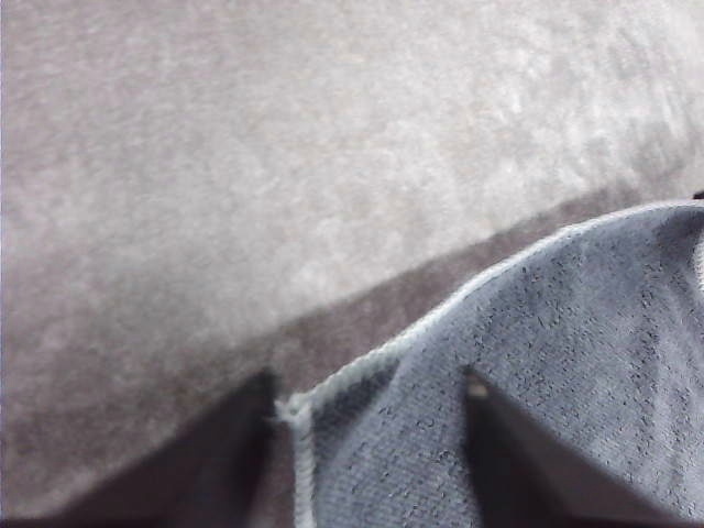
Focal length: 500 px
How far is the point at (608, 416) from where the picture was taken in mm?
205mm.
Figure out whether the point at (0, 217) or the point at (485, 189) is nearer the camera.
The point at (0, 217).
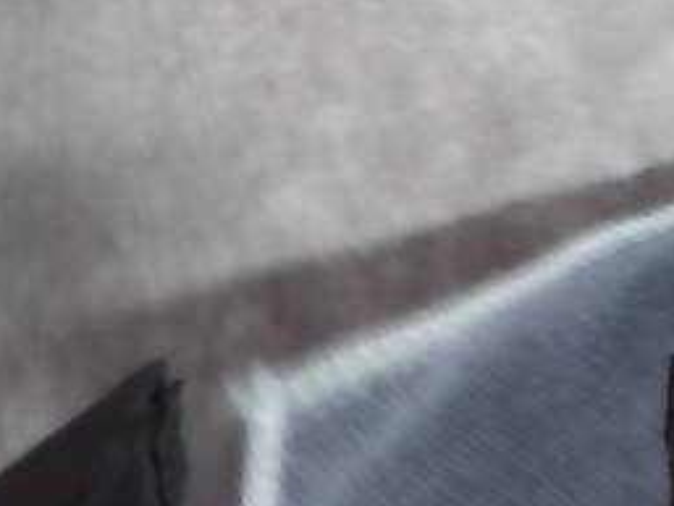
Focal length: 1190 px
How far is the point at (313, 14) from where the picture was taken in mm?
205mm.
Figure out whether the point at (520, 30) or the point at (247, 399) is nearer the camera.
The point at (247, 399).
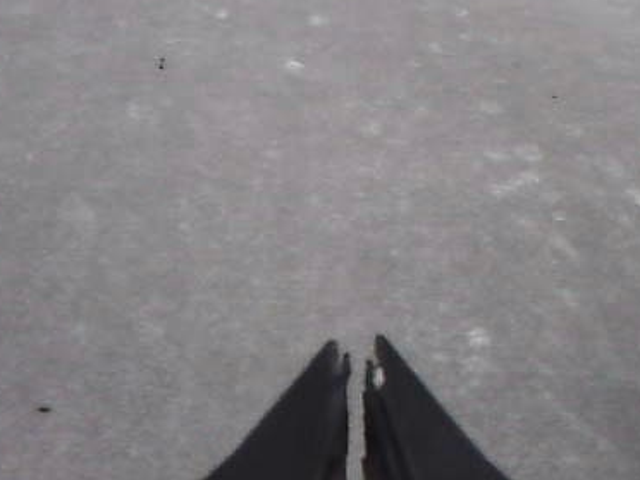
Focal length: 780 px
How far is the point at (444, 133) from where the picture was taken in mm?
426mm.
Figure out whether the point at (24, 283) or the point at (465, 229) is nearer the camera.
The point at (24, 283).
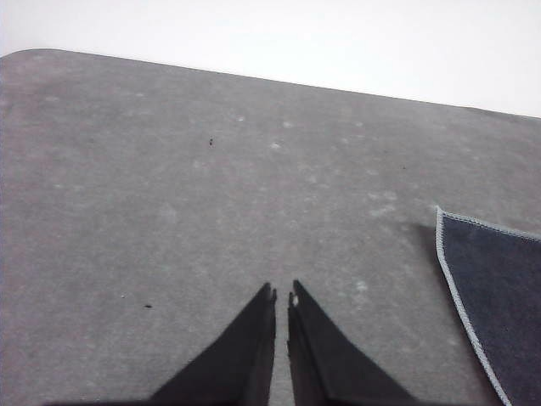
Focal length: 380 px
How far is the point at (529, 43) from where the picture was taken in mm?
683mm.
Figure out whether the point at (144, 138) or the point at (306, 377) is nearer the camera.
The point at (306, 377).
